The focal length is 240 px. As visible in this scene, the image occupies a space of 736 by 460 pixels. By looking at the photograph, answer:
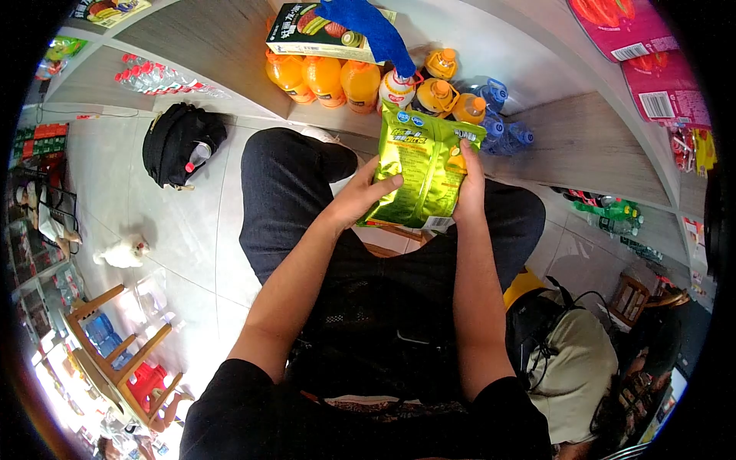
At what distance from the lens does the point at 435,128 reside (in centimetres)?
29.1

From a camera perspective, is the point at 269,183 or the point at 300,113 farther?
the point at 300,113

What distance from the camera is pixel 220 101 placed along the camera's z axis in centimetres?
71.1

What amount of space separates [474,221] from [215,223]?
977 millimetres

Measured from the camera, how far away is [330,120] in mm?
724

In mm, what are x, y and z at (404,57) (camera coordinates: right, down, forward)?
(69, -285, 330)

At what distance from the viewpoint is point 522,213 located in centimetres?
35.4

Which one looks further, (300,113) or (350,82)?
(300,113)

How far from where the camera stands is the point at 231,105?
73.5 centimetres

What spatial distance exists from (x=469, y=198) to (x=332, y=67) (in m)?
0.404

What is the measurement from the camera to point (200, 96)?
67.1 centimetres

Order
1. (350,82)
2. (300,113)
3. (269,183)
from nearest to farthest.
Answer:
1. (269,183)
2. (350,82)
3. (300,113)

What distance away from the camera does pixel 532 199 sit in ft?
1.239

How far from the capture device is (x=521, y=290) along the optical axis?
29.69 inches

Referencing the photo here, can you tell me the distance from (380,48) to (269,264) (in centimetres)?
41.4

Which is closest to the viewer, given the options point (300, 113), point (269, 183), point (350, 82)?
point (269, 183)

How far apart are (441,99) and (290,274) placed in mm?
470

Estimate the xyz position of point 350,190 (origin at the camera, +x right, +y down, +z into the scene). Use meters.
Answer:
(-0.019, -0.044, 0.323)

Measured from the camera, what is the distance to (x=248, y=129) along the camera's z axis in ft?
2.604

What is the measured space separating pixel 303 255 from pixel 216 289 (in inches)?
36.38

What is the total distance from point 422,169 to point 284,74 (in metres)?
0.427

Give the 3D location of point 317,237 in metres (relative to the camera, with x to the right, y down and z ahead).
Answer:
(-0.067, 0.022, 0.330)
